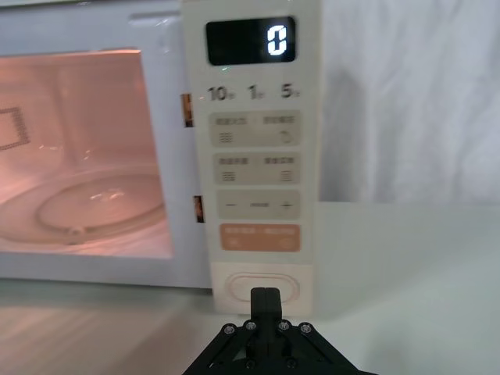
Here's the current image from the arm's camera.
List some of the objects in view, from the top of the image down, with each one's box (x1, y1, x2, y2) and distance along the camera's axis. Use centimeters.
white curtain: [321, 0, 500, 205]; 50.0 cm
white microwave oven: [0, 0, 320, 312]; 18.7 cm

